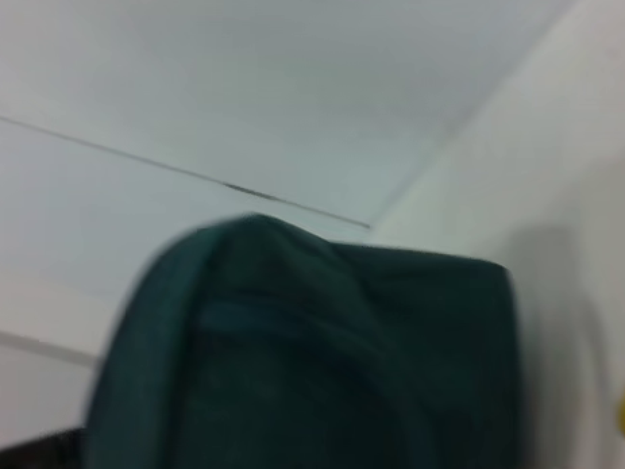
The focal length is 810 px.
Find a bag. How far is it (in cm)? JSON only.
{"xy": [299, 391], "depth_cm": 33.2}
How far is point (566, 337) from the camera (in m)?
0.420
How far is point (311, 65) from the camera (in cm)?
62.3
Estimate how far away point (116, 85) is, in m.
0.685
